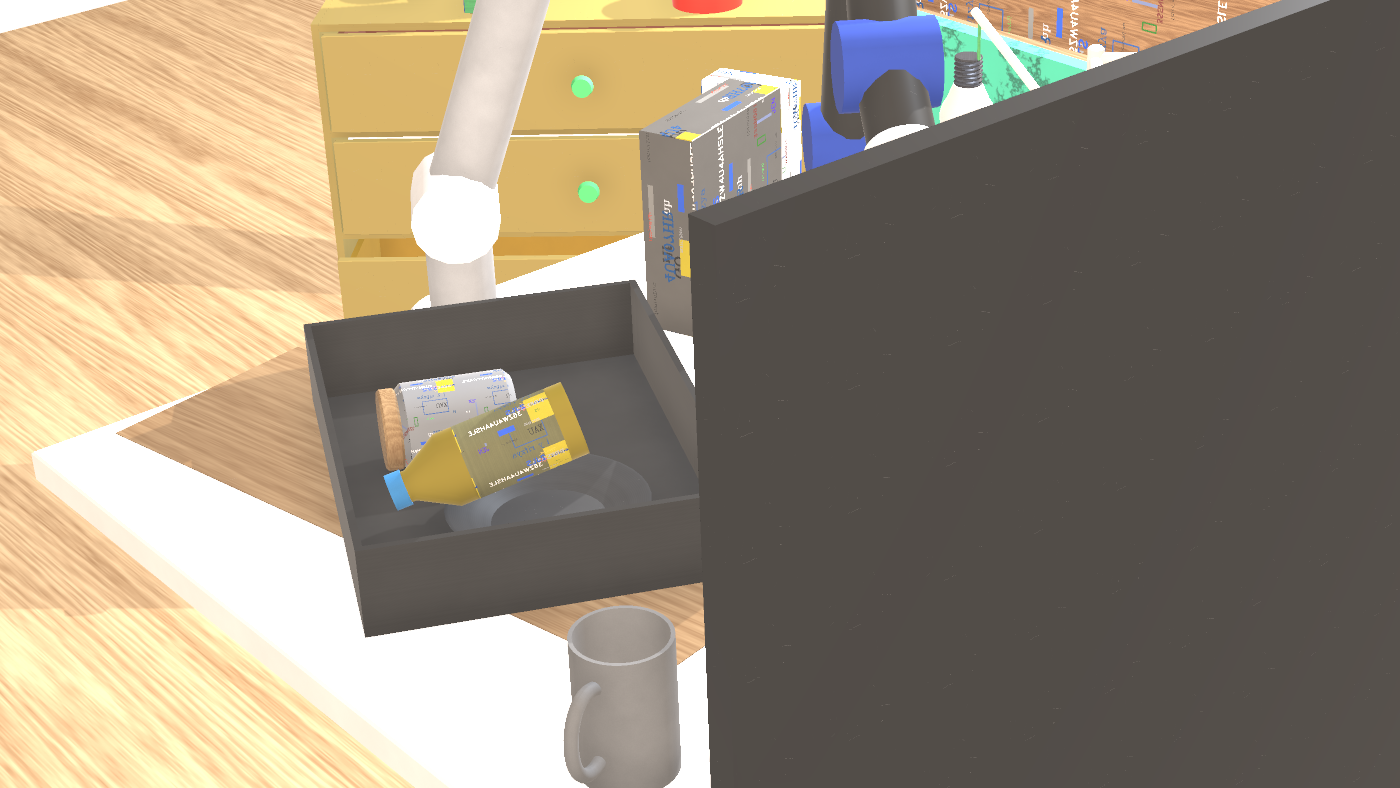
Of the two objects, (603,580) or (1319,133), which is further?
(603,580)

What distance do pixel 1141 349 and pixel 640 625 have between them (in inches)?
15.71

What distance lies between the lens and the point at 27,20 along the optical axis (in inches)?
202.22

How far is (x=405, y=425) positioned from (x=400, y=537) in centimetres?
10.3

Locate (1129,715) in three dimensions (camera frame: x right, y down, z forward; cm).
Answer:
(27.7, 20.7, 145.9)

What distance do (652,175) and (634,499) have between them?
1.232 feet

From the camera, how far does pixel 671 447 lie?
1923 mm

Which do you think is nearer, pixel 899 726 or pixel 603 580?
pixel 899 726

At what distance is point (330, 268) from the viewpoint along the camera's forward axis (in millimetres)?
3886

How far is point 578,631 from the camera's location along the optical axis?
59.23 inches

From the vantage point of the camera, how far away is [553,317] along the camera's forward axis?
6.714 feet

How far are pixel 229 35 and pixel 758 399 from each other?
4.126 meters

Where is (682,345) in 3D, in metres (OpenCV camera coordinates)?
(-0.016, -0.045, 2.104)

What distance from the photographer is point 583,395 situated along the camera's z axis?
2.014m

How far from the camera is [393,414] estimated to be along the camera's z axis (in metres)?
1.859

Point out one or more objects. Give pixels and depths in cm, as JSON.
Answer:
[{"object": "box", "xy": [700, 174], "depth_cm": 204.9}]

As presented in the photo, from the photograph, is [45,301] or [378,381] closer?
[378,381]

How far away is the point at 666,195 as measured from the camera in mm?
2065
